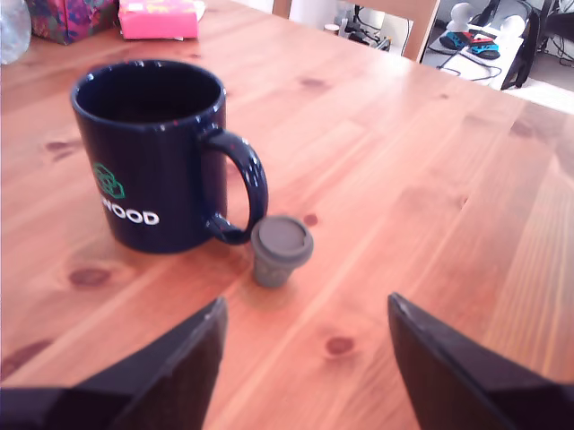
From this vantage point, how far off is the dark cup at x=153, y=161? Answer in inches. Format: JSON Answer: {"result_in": 8.4}
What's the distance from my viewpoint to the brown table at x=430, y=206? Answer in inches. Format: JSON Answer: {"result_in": 12.8}
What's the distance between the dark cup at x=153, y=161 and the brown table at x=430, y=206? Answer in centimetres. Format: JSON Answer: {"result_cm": 21.6}
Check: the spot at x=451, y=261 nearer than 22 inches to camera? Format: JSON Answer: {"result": true}
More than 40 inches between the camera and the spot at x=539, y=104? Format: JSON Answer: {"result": false}
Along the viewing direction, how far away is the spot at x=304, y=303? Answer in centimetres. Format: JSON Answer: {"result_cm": 24.5}
